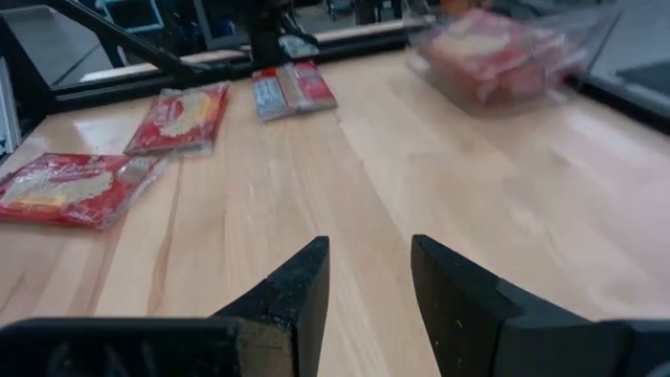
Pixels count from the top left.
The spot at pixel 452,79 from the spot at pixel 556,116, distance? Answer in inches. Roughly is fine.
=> 5 in
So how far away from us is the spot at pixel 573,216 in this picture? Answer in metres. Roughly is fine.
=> 0.27 m
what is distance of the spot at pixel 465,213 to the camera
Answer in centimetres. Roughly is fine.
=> 28 cm
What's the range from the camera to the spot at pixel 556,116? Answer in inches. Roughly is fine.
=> 15 in
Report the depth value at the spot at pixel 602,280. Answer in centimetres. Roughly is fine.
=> 22 cm
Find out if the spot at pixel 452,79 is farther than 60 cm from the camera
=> no
